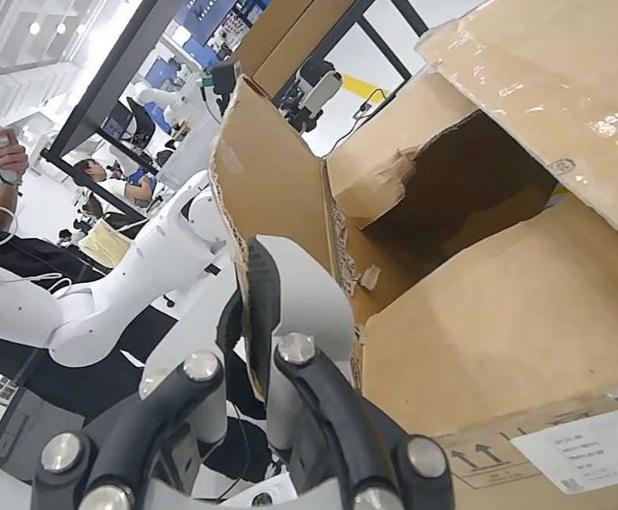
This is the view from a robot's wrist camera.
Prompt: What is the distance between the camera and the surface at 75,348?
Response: around 49.3cm

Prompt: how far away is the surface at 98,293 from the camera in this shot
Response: around 50.1cm

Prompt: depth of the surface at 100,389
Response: around 76.6cm

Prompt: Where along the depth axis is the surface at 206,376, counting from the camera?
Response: around 7.6cm

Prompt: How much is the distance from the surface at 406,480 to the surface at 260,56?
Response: around 83.1cm

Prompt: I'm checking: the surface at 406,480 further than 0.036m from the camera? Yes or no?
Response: yes

